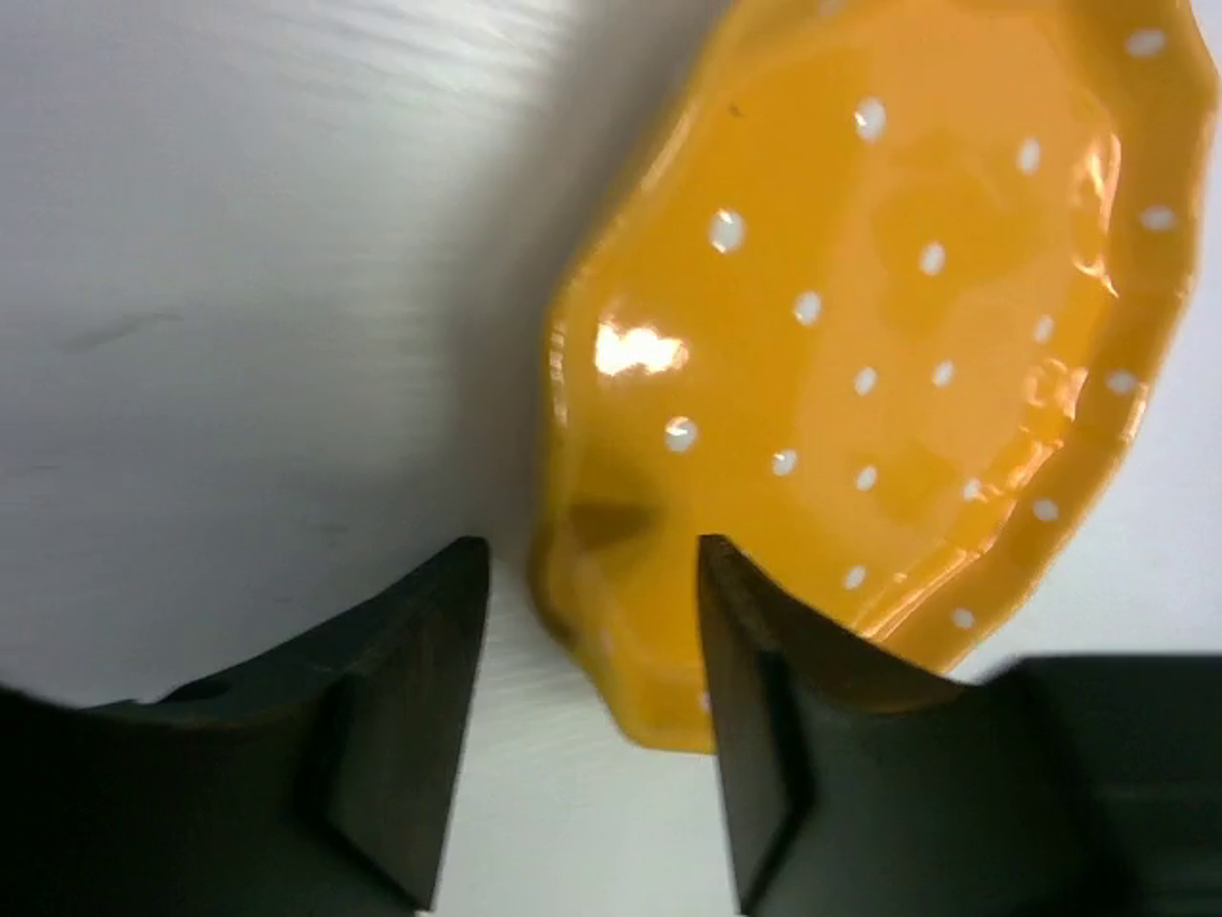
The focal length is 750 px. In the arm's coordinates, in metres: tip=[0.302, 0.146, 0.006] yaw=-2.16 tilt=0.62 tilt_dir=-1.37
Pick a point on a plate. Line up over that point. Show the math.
Plate: at (879, 323)
Going straight down, the gripper lands at: (576, 539)
Gap right in the picture ≈ 0.076 m
Gap up in the picture ≈ 0.035 m
Picture right, in the arm's axes = (cos(yaw), sin(yaw)) = (cos(-2.16), sin(-2.16)) = (-0.556, -0.831)
Picture up, in the arm's axes = (-sin(yaw), cos(yaw)) = (0.831, -0.556)
Move = gap right × picture right + gap up × picture up = 0.076 × (-0.556, -0.831) + 0.035 × (0.831, -0.556) = (-0.013, -0.083) m
Target = tip + move = (0.302, 0.146) + (-0.013, -0.083) = (0.289, 0.063) m
Distance to move = √((-0.013)² + (-0.083)²) = 0.084 m
Lined up to begin with (within 0.02 m)? 0.084 ≥ 0.02, so no
